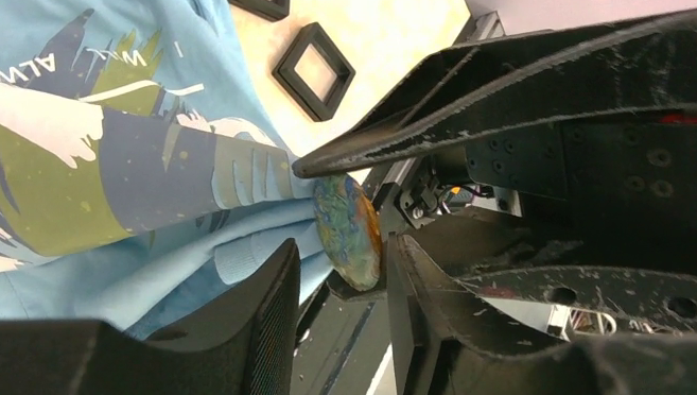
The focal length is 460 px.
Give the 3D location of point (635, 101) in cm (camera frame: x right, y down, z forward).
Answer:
(7.4, -2.5, 11.6)

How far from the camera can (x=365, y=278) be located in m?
0.158

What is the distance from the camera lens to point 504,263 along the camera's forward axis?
0.154 metres

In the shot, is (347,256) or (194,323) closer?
(194,323)

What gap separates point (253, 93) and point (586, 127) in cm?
30.9

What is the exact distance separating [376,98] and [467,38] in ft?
0.894

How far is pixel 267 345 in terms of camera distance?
0.077 m

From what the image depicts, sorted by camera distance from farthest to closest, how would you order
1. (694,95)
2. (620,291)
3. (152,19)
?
(152,19) > (620,291) > (694,95)

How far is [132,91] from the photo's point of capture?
33.3cm

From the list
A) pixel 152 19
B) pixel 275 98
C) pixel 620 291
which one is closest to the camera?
pixel 620 291

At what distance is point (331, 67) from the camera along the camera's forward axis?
476 millimetres

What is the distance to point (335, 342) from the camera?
47.7 cm

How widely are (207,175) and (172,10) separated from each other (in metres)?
0.233

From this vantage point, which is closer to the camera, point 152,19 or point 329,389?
point 152,19

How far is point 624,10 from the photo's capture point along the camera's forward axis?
2.132ft

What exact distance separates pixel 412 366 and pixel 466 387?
4.2cm

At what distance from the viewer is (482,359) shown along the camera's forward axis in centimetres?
4.7

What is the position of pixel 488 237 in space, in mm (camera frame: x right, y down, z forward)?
(53, 15, 172)

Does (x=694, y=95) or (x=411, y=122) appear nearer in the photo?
(x=694, y=95)

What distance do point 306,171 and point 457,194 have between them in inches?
20.20

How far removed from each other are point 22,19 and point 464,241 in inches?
11.91

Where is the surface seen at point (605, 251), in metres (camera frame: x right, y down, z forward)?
(0.082, 0.017, 0.146)

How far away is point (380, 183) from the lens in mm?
549
